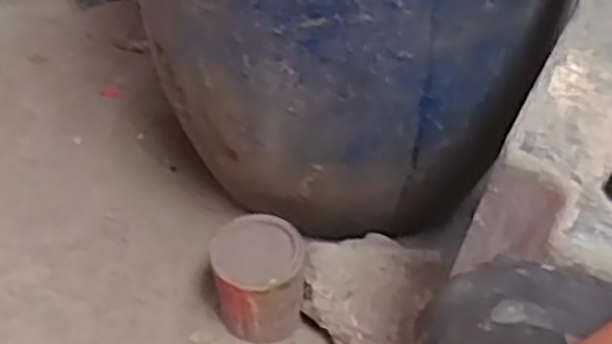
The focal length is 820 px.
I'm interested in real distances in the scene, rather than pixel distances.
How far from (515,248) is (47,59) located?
0.88 m

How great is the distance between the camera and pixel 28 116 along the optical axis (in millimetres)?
1188

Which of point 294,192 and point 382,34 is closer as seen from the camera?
point 382,34

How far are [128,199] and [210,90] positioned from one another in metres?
0.29

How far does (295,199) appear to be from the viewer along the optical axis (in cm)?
92.0

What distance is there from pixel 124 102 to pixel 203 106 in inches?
14.31

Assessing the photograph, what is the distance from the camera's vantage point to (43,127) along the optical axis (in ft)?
3.84

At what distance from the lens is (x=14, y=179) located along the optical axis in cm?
110.1

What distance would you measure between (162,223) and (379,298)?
0.32m

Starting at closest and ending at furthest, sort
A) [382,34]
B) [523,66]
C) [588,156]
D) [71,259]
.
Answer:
[588,156] < [382,34] < [523,66] < [71,259]

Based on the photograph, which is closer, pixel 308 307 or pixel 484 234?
pixel 484 234

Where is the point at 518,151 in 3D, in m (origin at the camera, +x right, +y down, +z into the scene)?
(0.145, -0.014, 0.579)

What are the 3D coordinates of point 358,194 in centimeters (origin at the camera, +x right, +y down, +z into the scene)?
(5.5, 2.4, 88.9)

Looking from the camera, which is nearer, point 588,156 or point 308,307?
point 588,156

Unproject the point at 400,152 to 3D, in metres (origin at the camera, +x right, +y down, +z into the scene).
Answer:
(0.093, -0.019, 0.825)

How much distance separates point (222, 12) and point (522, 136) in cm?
29.9

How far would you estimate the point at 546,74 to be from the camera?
2.079ft

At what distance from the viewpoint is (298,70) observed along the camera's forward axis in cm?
75.2

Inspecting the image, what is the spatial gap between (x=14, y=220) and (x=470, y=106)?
1.988 feet

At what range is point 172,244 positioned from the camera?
1.02 metres

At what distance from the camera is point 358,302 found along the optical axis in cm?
88.2

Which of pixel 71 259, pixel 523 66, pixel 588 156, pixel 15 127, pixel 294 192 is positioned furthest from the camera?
pixel 15 127

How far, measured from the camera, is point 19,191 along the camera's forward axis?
108.6 cm
